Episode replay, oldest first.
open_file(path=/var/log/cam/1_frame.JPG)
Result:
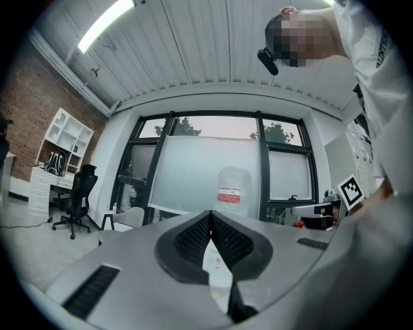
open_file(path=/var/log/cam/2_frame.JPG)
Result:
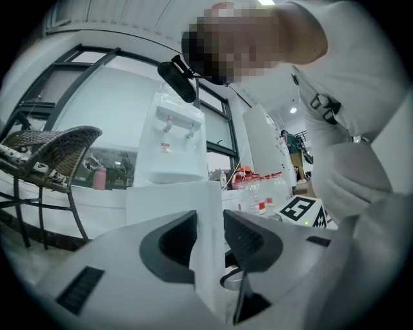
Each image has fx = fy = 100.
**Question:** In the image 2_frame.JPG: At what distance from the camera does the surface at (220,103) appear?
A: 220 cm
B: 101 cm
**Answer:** A: 220 cm

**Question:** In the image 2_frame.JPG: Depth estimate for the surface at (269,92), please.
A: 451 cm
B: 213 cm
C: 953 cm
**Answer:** B: 213 cm

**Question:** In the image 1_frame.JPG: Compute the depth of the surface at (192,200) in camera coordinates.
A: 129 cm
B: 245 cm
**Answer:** A: 129 cm

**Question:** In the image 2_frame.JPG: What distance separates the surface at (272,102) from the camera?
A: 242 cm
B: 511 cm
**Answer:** A: 242 cm

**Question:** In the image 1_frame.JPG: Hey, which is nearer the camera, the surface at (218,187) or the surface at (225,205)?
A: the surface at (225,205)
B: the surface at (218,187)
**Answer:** A: the surface at (225,205)

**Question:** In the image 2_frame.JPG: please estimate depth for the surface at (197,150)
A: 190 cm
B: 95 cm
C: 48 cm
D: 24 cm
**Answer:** C: 48 cm

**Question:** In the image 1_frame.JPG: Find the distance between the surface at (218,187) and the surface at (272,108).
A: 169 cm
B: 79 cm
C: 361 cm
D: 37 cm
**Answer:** A: 169 cm

